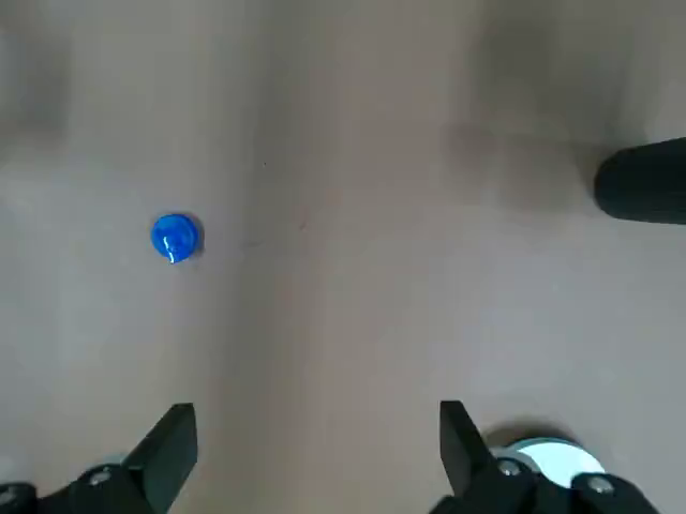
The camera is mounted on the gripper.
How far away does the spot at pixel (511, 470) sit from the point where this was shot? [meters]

Approximately 0.09 meters.

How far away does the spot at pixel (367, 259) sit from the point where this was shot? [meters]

Approximately 0.58 meters.

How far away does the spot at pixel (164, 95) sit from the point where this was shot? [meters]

Approximately 0.56 meters.

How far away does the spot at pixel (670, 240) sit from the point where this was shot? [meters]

Approximately 0.56 meters.

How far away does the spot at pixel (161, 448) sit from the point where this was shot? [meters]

Approximately 0.11 meters.

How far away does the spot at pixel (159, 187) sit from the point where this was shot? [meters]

Approximately 0.58 meters.

